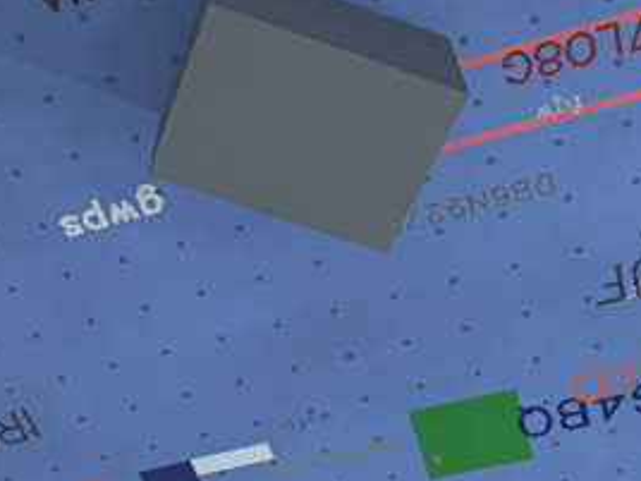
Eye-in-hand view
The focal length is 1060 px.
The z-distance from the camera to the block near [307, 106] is 22.9 cm.
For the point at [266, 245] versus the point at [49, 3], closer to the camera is the point at [49, 3].
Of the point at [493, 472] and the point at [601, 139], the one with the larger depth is the point at [493, 472].
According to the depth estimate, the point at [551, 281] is 29.5 cm from the camera.
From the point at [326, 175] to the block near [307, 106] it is 1.8 cm.
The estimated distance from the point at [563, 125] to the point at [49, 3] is 12.9 cm.
